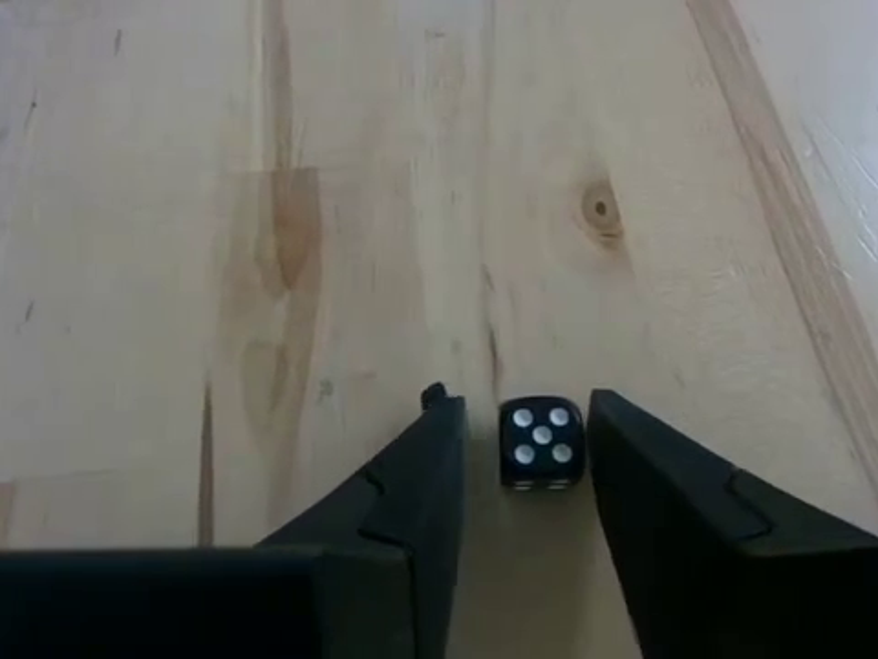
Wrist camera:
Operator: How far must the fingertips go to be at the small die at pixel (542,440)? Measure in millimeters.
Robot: 4 millimeters
